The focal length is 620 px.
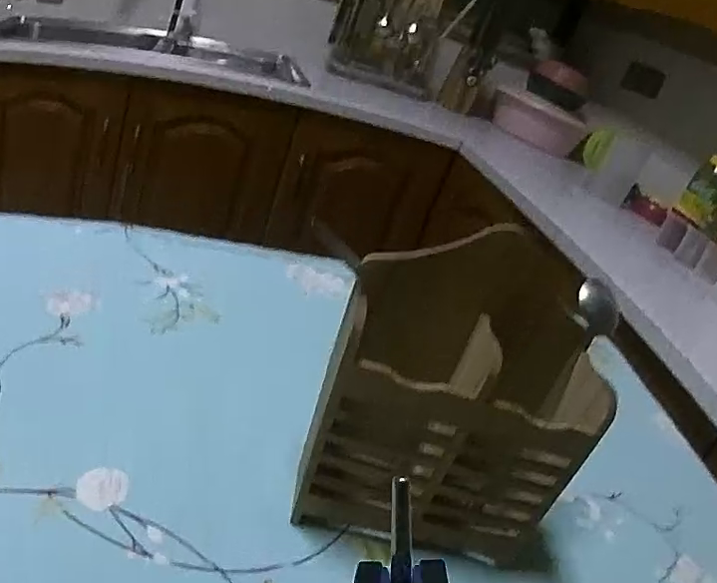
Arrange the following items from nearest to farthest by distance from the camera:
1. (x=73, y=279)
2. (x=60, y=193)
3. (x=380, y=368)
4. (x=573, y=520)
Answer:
(x=380, y=368) < (x=573, y=520) < (x=73, y=279) < (x=60, y=193)

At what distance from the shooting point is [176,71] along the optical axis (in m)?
1.148

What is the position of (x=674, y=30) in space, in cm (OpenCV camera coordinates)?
(75.6, -69.4, 130.1)

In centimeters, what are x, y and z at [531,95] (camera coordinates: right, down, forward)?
(47.9, -58.2, 167.3)

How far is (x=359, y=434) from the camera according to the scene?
308 mm

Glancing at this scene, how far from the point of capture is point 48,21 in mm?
1420

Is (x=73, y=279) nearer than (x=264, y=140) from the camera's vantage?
Yes

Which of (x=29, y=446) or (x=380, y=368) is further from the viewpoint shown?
(x=29, y=446)

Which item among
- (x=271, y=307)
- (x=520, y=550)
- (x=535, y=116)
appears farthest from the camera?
(x=535, y=116)

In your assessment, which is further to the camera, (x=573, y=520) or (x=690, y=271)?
(x=690, y=271)

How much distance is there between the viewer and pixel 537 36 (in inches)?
73.08

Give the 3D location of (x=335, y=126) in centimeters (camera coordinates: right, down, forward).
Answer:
(-5.1, -35.5, 128.7)

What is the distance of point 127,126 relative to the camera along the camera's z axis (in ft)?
3.899

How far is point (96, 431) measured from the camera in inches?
13.70

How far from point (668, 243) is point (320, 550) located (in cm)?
107.8

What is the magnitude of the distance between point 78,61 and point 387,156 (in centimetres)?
69.0

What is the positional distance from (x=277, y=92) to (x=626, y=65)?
1097 mm

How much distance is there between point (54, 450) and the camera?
1.062 ft

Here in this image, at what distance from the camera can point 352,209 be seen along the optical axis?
1.389 m

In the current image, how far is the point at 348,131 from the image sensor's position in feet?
4.266

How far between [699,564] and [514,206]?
2.565 feet

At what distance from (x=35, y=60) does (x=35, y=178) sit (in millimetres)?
260

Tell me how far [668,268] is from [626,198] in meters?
0.447
